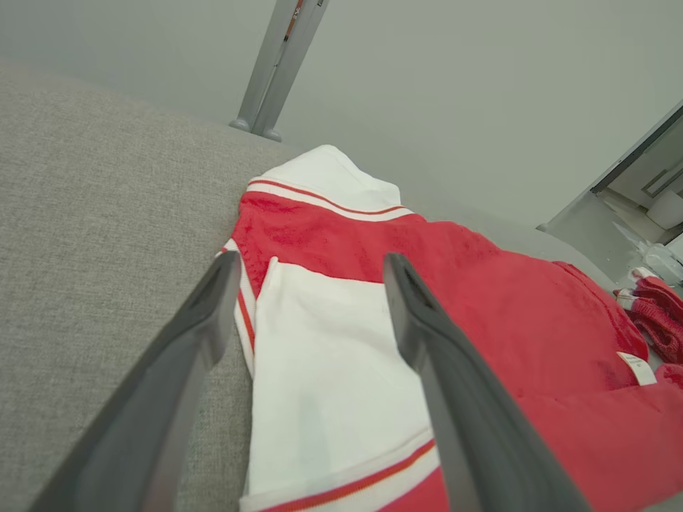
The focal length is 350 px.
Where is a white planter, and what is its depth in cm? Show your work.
Pixel: (669, 210)
Endpoints: (661, 226), (682, 197)
Size in the image = √((682 − 661)² + (226 − 197)²) = 36 px
True size ≈ 33.8 cm
Depth = focal length × true size ÷ size in the image = 350 × 33.8 ÷ 36 = 328.6 cm
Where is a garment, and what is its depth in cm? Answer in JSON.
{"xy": [344, 454], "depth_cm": 14.5}
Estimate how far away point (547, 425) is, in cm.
20.7
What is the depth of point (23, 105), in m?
0.235
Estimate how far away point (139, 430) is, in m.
0.060
